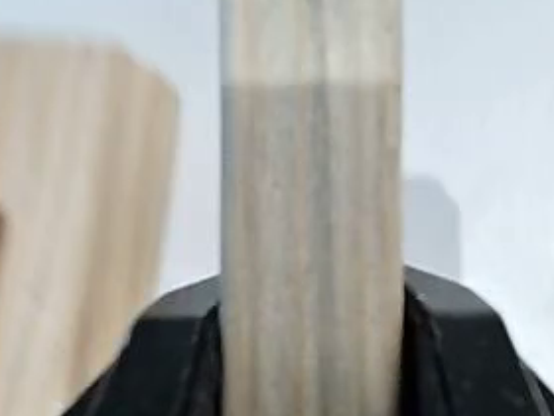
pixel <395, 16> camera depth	8.1 cm
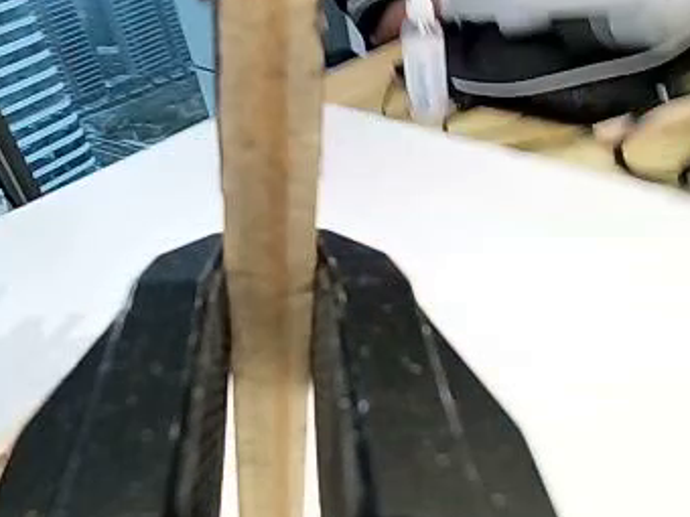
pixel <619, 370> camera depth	34.5 cm
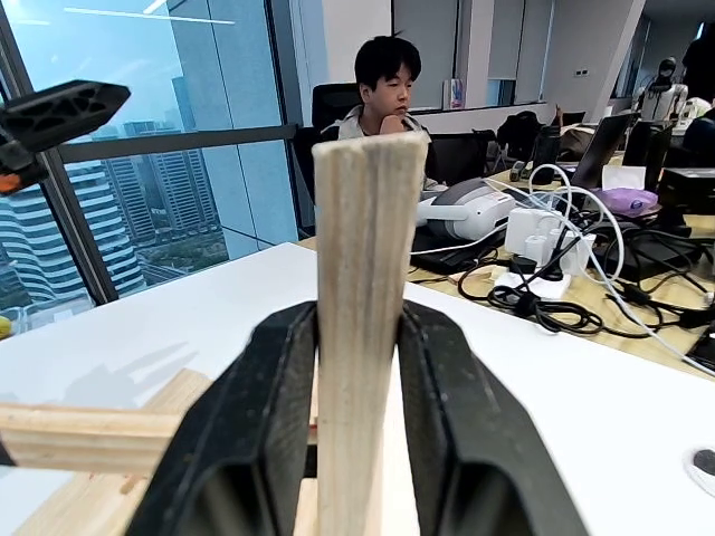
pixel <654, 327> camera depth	42.0 cm
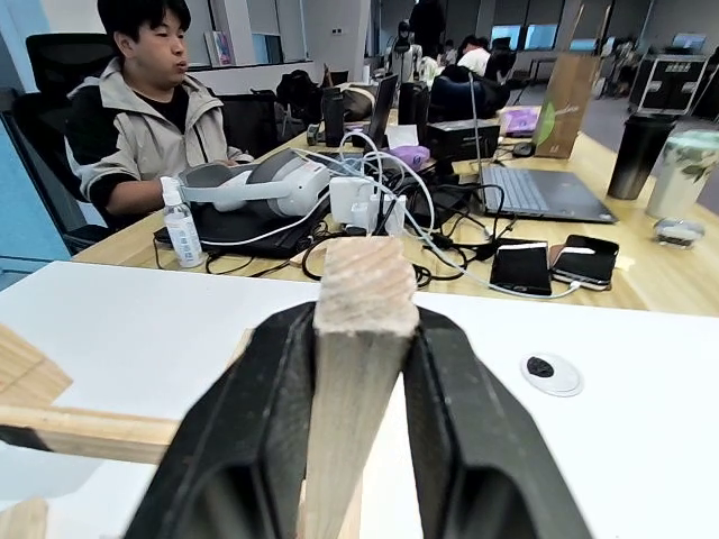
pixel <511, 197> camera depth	78.5 cm
